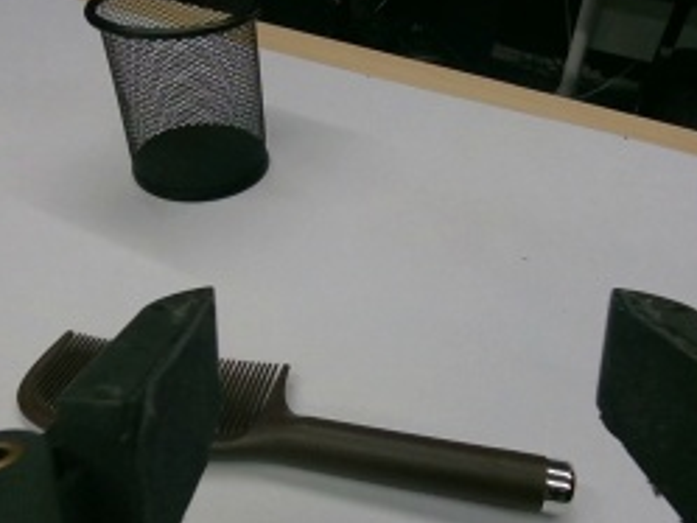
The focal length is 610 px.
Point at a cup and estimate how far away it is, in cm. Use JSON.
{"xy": [177, 88], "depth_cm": 30.2}
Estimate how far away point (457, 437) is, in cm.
23.6
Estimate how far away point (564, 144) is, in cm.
40.8
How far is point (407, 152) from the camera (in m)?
0.40
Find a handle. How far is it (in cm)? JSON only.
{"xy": [505, 479], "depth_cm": 20.2}
